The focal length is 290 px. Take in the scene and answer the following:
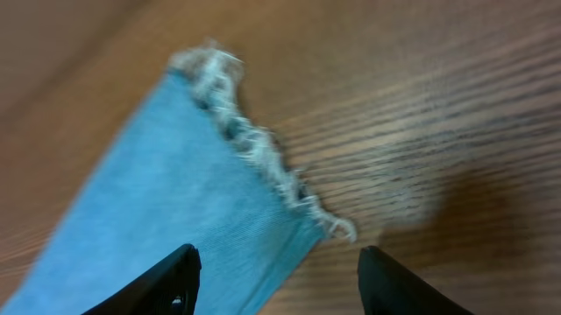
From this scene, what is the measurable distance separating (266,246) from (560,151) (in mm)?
130

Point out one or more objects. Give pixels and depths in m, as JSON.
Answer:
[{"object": "frayed hem", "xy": [254, 139], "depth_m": 0.161}]

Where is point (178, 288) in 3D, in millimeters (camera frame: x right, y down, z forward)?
(-27, 36, 78)

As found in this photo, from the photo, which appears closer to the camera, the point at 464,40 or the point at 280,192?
the point at 464,40

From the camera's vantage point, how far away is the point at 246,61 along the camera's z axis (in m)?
0.168

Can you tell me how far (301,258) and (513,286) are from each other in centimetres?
8.5

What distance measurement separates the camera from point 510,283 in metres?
0.105

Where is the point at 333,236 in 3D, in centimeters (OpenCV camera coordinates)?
(2.7, 3.9, 13.7)

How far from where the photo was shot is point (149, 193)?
7.86 inches

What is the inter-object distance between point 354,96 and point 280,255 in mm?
89

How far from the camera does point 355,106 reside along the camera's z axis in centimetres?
13.6

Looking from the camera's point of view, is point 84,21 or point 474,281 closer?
point 474,281

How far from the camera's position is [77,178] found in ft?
0.809

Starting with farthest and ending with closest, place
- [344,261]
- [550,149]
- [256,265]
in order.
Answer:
1. [256,265]
2. [344,261]
3. [550,149]

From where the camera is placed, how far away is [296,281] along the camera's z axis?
5.70 inches

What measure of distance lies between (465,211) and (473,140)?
0.094 ft

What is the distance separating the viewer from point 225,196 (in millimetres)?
168

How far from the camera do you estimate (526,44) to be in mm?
107
